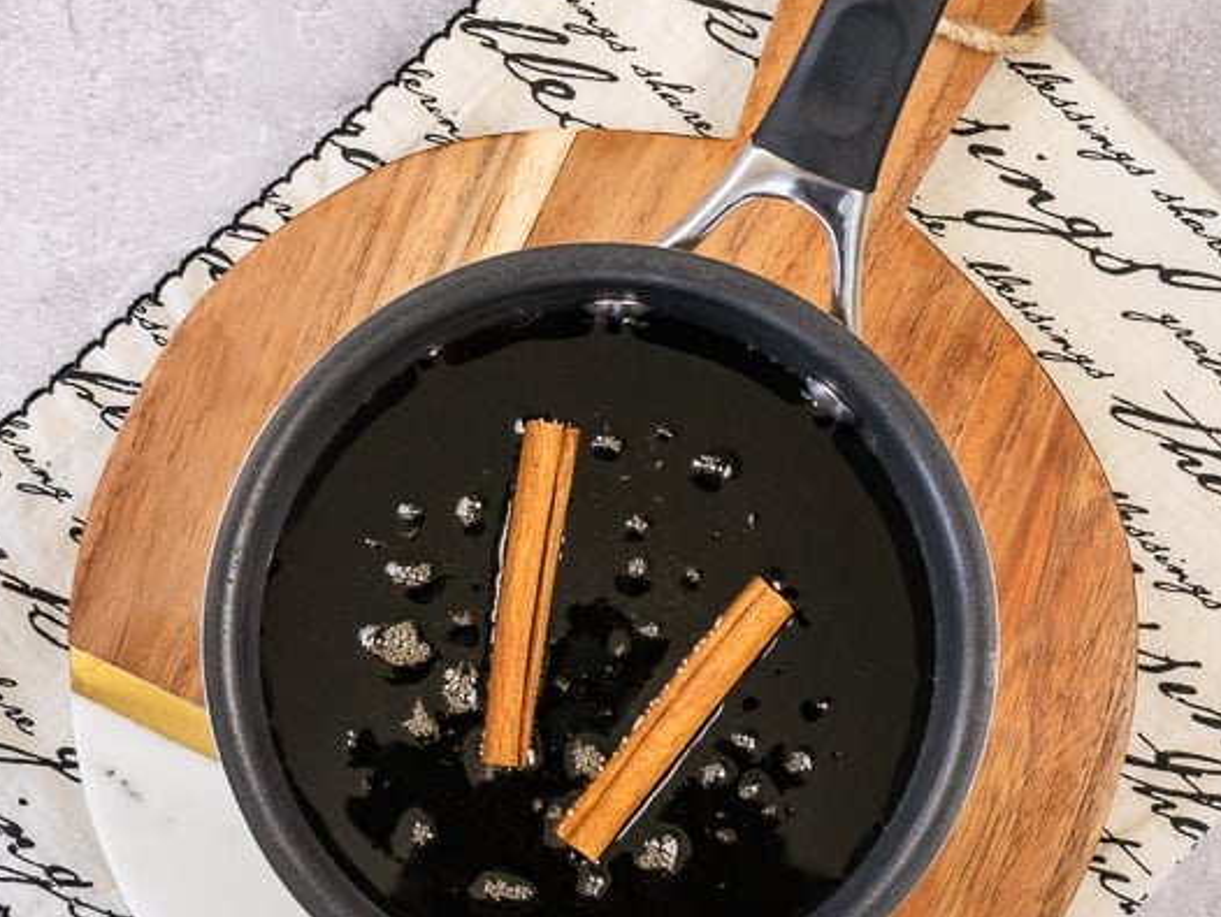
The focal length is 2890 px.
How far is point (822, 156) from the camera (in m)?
0.642
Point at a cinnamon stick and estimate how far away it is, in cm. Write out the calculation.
Pixel: (525, 588)
Endpoints: (502, 764), (553, 421)
Apparent size = sqrt((553 - 502)^2 + (764 - 421)^2) = 347 px
Real size ≈ 7.4 cm
Depth = focal length * real size / apparent size = 2890 * 7.4 / 347 = 61.6 cm
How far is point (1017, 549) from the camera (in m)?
0.667
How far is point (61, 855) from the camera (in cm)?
74.4
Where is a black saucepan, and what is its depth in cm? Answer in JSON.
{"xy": [669, 497], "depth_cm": 62.8}
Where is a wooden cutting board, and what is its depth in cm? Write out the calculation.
Pixel: (778, 242)
Endpoints: (249, 261), (1131, 697)
Apparent size = sqrt((1131 - 249)^2 + (697 - 261)^2) = 984 px
Real size ≈ 22.8 cm
Depth = focal length * real size / apparent size = 2890 * 22.8 / 984 = 67.0 cm
